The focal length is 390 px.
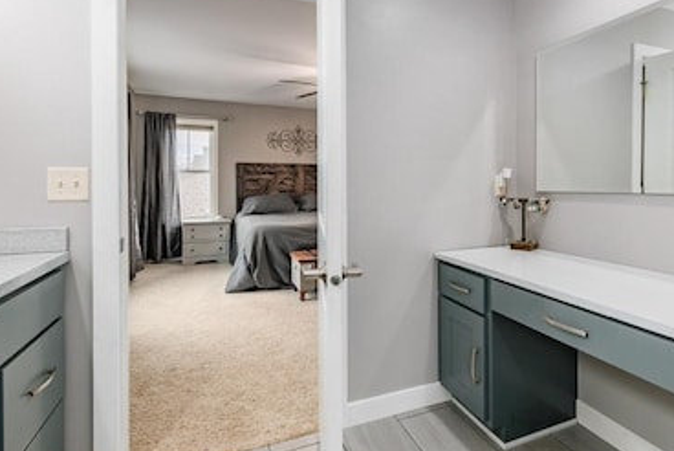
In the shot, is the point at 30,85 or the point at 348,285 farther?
the point at 348,285

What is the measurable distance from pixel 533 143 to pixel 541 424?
133 cm

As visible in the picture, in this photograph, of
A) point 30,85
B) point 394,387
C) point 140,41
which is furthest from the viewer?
point 140,41

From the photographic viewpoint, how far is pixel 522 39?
6.50ft

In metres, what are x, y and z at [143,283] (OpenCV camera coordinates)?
(-2.13, 0.60, 4.76)

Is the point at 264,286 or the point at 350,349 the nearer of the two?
the point at 350,349

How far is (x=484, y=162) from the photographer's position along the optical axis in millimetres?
2035

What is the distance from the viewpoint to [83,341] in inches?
61.9

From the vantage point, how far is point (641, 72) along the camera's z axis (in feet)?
4.73

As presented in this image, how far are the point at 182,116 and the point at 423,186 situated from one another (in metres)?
5.08

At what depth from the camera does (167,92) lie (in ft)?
18.5

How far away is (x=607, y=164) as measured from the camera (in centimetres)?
163

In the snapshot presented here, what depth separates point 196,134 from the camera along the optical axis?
6224 millimetres

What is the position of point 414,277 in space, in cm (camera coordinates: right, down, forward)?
(41, 25, 199)

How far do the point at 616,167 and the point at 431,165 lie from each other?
81 cm

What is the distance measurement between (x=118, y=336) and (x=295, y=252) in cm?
268

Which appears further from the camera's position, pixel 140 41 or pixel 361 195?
pixel 140 41

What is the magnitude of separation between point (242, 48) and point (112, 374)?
3.08 m

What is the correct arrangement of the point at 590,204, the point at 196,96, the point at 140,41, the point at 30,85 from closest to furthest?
the point at 30,85
the point at 590,204
the point at 140,41
the point at 196,96

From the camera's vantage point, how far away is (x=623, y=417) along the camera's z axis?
64.5 inches

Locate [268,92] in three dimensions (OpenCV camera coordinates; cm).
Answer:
(-92, -190, 548)

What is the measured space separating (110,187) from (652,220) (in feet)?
6.80

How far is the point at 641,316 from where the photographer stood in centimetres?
102
